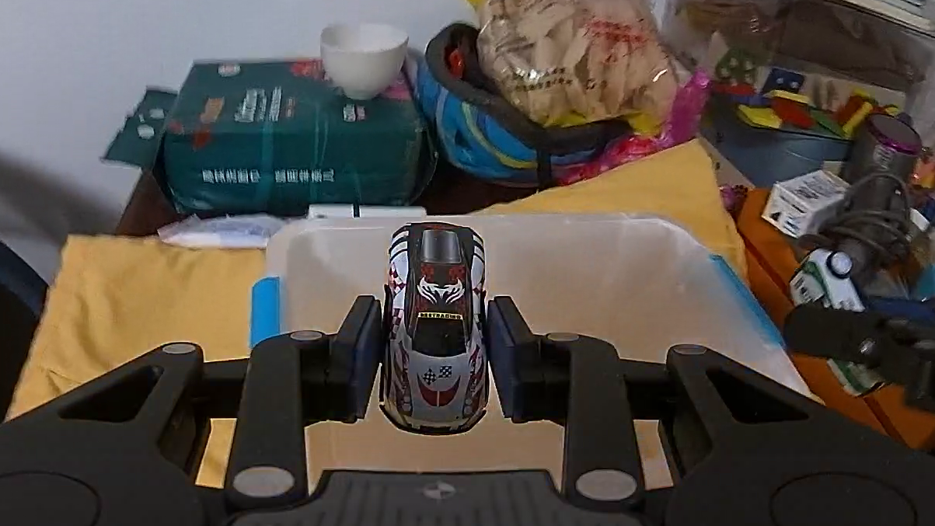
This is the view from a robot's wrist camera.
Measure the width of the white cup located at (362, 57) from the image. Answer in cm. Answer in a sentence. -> To fit around the white cup located at (362, 57), the fingers should spread 8.4 centimetres.
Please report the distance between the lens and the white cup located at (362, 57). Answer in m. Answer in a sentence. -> In this image, the depth of the white cup located at (362, 57) is roughly 0.580 metres.
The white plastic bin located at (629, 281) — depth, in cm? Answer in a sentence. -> The white plastic bin located at (629, 281) lies at roughly 39.3 centimetres from the camera.
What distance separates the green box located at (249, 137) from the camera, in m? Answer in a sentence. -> The green box located at (249, 137) is at a depth of 0.548 metres.
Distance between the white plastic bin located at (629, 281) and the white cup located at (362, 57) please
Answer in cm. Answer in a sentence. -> distance from the white plastic bin located at (629, 281) to the white cup located at (362, 57) is roughly 34.5 centimetres
